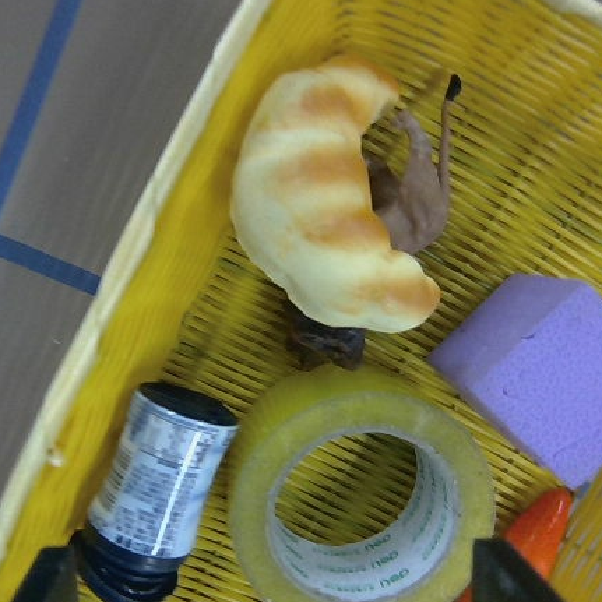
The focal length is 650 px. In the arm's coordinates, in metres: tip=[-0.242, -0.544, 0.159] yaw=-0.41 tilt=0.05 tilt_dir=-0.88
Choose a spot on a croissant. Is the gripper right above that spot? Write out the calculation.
Croissant: pixel (324, 196)
Where the gripper would land: (237, 416)
Offset right in the image ≈ 0.030 m
Offset up in the image ≈ 0.092 m
Image right, in the arm's axes = (cos(yaw), sin(yaw)) = (cos(-0.41), sin(-0.41)) = (0.917, -0.399)
Image up, in the arm's axes = (-sin(yaw), cos(yaw)) = (0.399, 0.917)
Move = offset right × image right + offset up × image up = 0.030 × (0.917, -0.399) + 0.092 × (0.399, 0.917) = (0.064, 0.072) m
Target = tip + move = (-0.242, -0.544) + (0.064, 0.072) = (-0.178, -0.472) m
Distance to move = √(0.064² + 0.072²) = 0.096 m
Lined up (within 0.02 m)? 0.096 ≥ 0.02, so no
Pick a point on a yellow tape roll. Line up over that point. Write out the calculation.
Yellow tape roll: pixel (261, 467)
Where the gripper would land: (237, 416)
Offset right in the image ≈ 0.008 m
Offset up in the image ≈ -0.016 m
Image right, in the arm's axes = (cos(yaw), sin(yaw)) = (cos(-0.41), sin(-0.41)) = (0.917, -0.399)
Image up, in the arm's axes = (-sin(yaw), cos(yaw)) = (0.399, 0.917)
Move = offset right × image right + offset up × image up = 0.008 × (0.917, -0.399) + (-0.016) × (0.399, 0.917) = (0.001, -0.018) m
Target = tip + move = (-0.242, -0.544) + (0.001, -0.018) = (-0.241, -0.562) m
Distance to move = √(0.001² + (-0.018)²) = 0.018 m
Lined up already (within 0.02 m)? 0.018 < 0.02, so yes
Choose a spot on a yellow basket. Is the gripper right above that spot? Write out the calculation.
Yellow basket: pixel (148, 252)
Where the gripper would land: (237, 416)
Offset right in the image ≈ -0.034 m
Offset up in the image ≈ 0.073 m
Image right, in the arm's axes = (cos(yaw), sin(yaw)) = (cos(-0.41), sin(-0.41)) = (0.917, -0.399)
Image up, in the arm's axes = (-sin(yaw), cos(yaw)) = (0.399, 0.917)
Move = offset right × image right + offset up × image up = -0.034 × (0.917, -0.399) + 0.073 × (0.399, 0.917) = (-0.002, 0.081) m
Target = tip + move = (-0.242, -0.544) + (-0.002, 0.081) = (-0.244, -0.463) m
Distance to move = √((-0.002)² + 0.081²) = 0.081 m
Lined up (within 0.02 m)? 0.081 ≥ 0.02, so no
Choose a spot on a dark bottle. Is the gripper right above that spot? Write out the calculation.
Dark bottle: pixel (158, 488)
Where the gripper would land: (237, 416)
Offset right in the image ≈ -0.034 m
Offset up in the image ≈ -0.024 m
Image right, in the arm's axes = (cos(yaw), sin(yaw)) = (cos(-0.41), sin(-0.41)) = (0.917, -0.399)
Image up, in the arm's axes = (-sin(yaw), cos(yaw)) = (0.399, 0.917)
Move = offset right × image right + offset up × image up = -0.034 × (0.917, -0.399) + (-0.024) × (0.399, 0.917) = (-0.041, -0.008) m
Target = tip + move = (-0.242, -0.544) + (-0.041, -0.008) = (-0.283, -0.552) m
Distance to move = √((-0.041)² + (-0.008)²) = 0.042 m
Lined up (within 0.02 m)? 0.042 ≥ 0.02, so no
